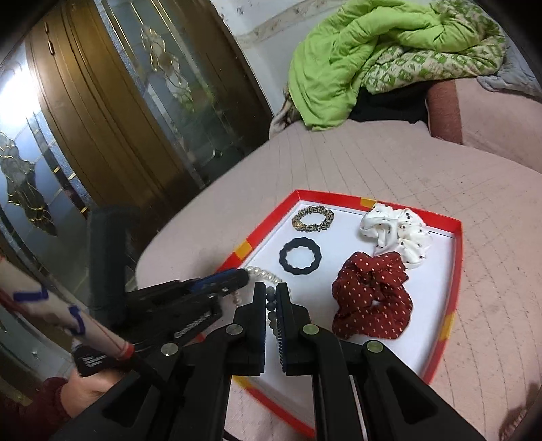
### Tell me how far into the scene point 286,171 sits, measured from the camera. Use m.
Roughly 0.480 m

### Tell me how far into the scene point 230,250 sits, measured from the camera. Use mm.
Roughly 341 mm

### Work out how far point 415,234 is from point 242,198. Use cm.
Roughly 36.2 cm

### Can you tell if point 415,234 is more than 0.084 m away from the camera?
Yep

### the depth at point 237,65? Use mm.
Roughly 840 mm

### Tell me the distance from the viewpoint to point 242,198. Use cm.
Roughly 46.4 cm

